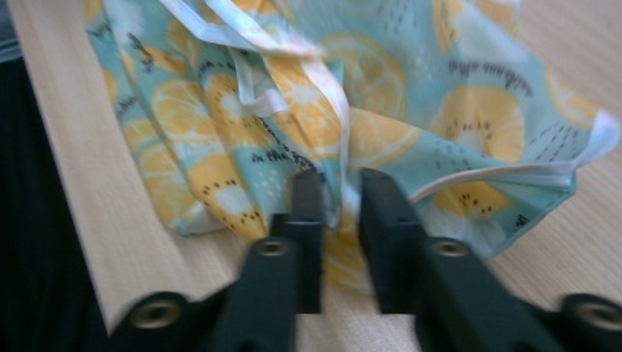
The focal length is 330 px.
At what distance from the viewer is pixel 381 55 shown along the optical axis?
157 millimetres

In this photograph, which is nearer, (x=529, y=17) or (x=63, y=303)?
(x=63, y=303)

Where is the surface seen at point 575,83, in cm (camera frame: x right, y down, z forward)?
(16.2, -5.7, 20.1)

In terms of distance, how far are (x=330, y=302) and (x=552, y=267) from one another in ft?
0.327

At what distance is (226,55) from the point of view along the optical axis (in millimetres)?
159

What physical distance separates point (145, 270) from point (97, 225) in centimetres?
3.1

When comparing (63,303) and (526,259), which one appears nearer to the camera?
(526,259)

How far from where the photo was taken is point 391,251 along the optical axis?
0.076 m

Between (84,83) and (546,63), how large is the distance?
10.90 inches

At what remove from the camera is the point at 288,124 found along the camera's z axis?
0.435 ft

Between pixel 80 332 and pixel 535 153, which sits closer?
pixel 535 153

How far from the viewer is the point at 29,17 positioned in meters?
0.207

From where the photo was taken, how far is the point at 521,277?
5.53 inches

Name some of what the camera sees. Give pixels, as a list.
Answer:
- cloth [414, 121]

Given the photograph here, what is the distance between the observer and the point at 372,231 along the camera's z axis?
0.281 feet

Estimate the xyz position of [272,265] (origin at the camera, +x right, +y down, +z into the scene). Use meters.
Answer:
(-0.007, 0.018, 0.065)

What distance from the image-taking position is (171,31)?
0.564 ft

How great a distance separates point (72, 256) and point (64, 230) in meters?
0.020
